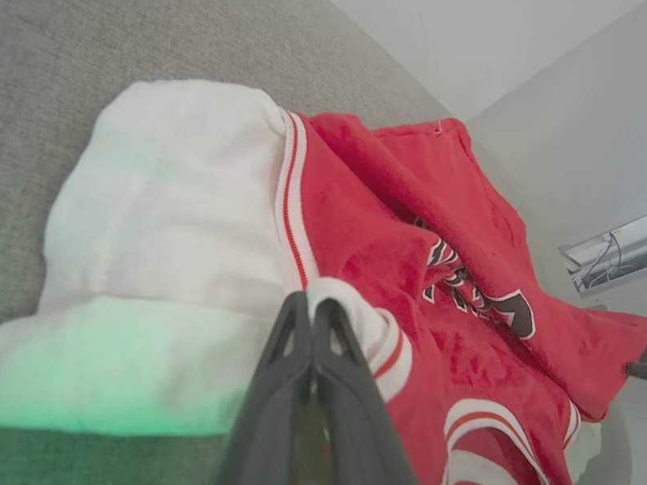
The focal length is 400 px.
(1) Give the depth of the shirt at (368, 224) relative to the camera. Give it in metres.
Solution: Estimated at 0.168 metres.
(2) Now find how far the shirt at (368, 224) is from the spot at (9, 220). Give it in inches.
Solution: roughly 4.8 inches
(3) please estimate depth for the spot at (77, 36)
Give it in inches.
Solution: The camera is 5.2 inches from the spot at (77, 36).
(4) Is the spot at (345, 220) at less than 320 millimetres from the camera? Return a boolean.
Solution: true
